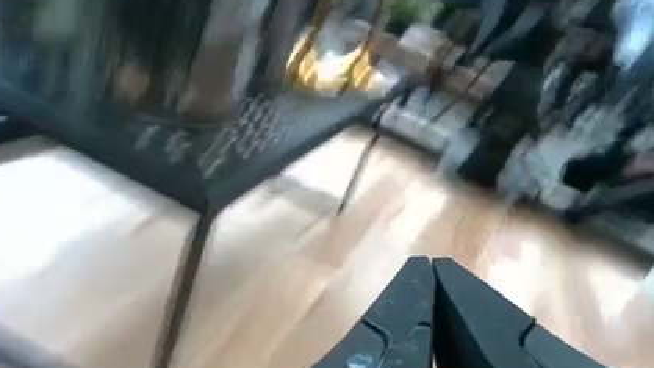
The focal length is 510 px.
[INFO] the spot at (632, 205) distance from viewpoint (m): 0.70
[INFO] d(the spot at (243, 72), the spot at (632, 205)) (m): 0.68
[INFO] camera range to the spot at (481, 348) (m): 0.07
[INFO] the spot at (158, 290) camera range (m): 0.34
[INFO] camera range to the spot at (385, 215) (m): 0.55
[INFO] the spot at (243, 72) depth (m): 0.24
